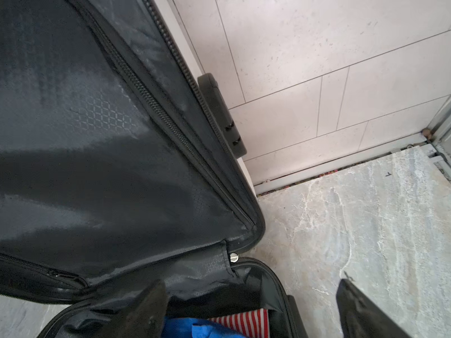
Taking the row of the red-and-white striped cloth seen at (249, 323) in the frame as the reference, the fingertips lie above it.
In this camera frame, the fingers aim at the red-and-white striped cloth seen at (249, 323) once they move down.
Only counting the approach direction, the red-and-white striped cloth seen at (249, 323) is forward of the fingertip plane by 95 millimetres.
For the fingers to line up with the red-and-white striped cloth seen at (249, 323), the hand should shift 7 millimetres right.
